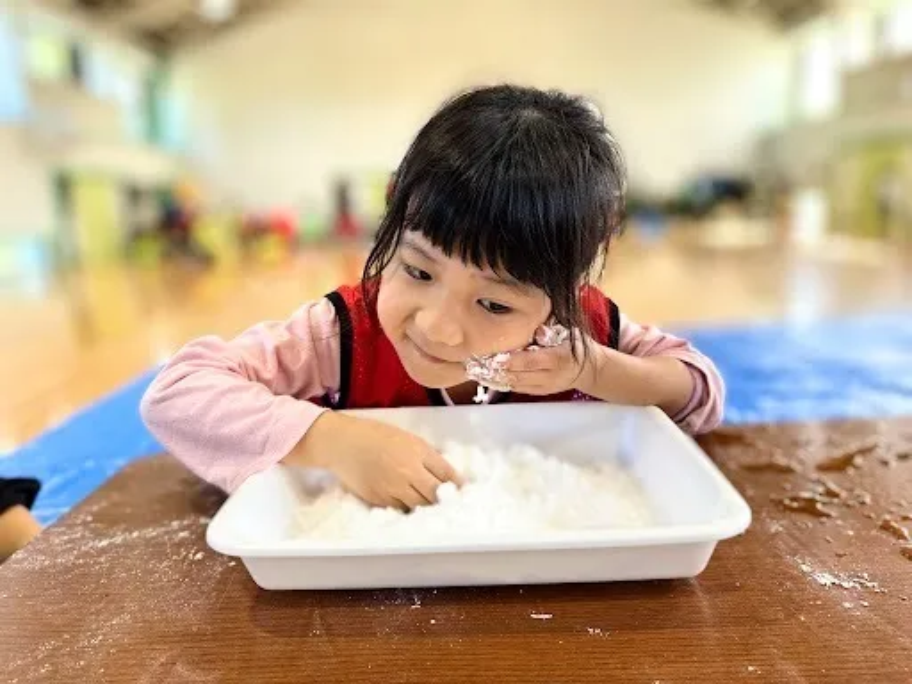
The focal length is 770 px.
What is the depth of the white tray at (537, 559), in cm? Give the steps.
Edges: (205, 529), (752, 512)
Actual span: about 29.6 cm
Span in the image = sqrt((752 - 205)^2 + (529 - 512)^2) = 547 px
Distance from the camera = focal length * actual span / span in the image = 770 * 29.6 / 547 = 41.7 cm
